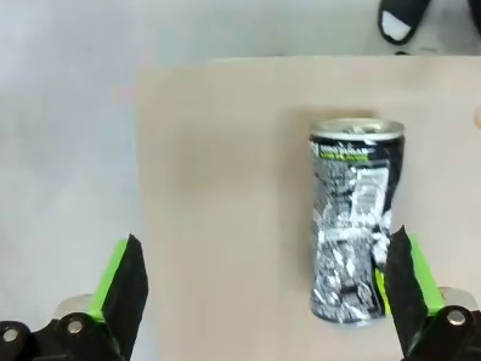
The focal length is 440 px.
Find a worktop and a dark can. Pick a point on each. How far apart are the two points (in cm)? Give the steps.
Worktop: pixel (210, 197), depth ≈ 26.3 cm
Dark can: pixel (356, 219), depth ≈ 21.8 cm
Gap across the image ≈ 7.8 cm
Depth gap = 26.3 - 21.8 = 4.5 cm
Straight-line distance = sqrt(gap across the image^2 + depth gap^2) = sqrt(7.8^2 + 4.5^2) = 9.0 cm
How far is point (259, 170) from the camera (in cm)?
26.0
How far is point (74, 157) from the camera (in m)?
1.168
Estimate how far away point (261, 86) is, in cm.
25.3
